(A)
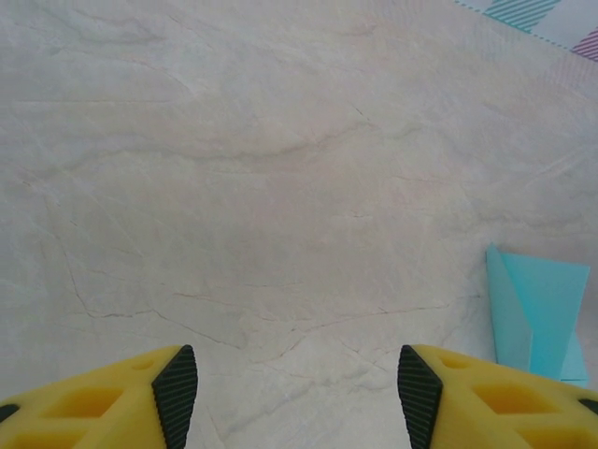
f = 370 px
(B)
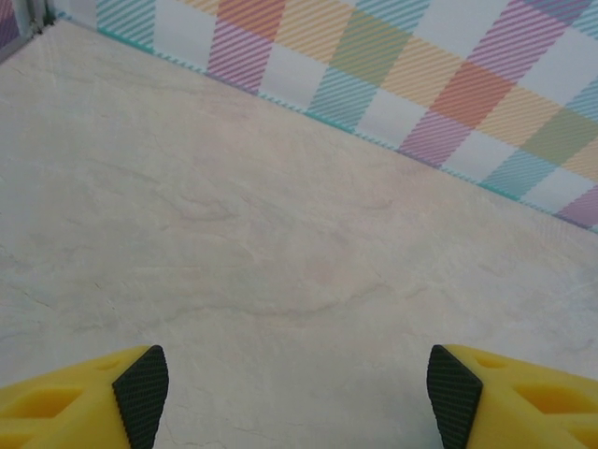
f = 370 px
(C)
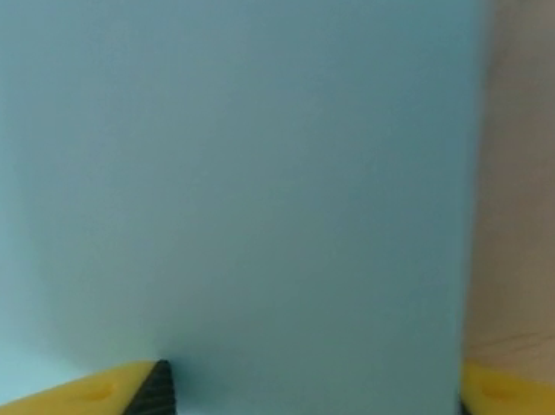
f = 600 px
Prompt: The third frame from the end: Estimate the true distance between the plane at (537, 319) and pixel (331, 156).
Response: 22.5 centimetres.

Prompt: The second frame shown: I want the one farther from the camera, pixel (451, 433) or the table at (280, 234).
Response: The table at (280, 234).

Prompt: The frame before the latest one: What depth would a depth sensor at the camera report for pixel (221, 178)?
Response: 46.1 centimetres.

